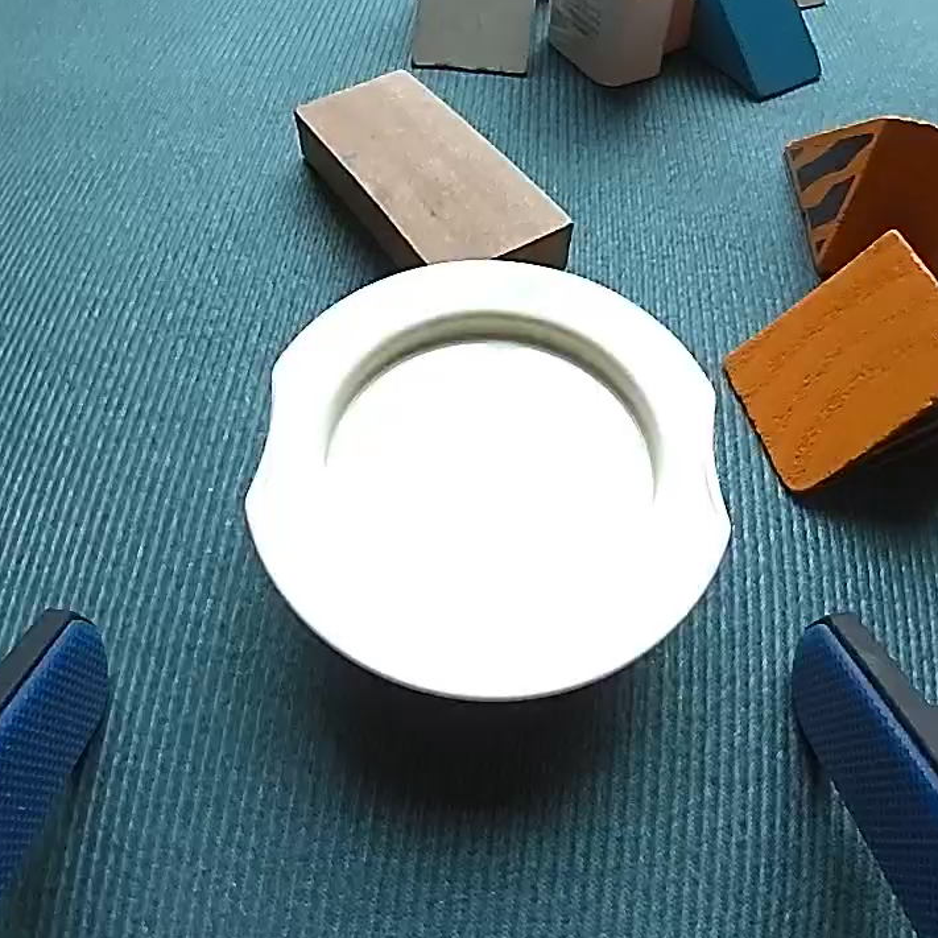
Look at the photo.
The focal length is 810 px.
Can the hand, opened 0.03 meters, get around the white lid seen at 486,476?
No

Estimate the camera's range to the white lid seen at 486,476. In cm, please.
11.0

